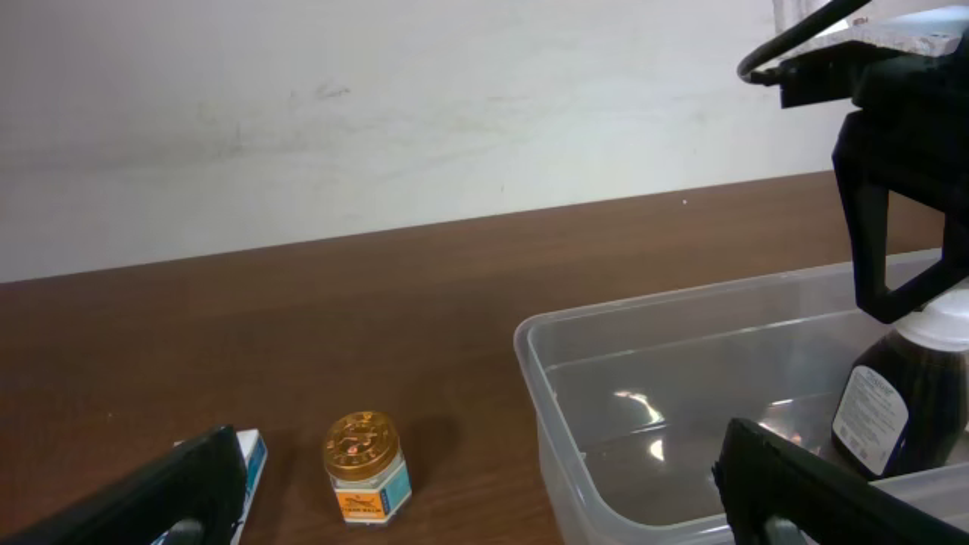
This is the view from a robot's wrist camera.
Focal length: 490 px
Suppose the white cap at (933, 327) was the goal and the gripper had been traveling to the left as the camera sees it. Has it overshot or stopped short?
overshot
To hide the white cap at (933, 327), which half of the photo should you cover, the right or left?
right
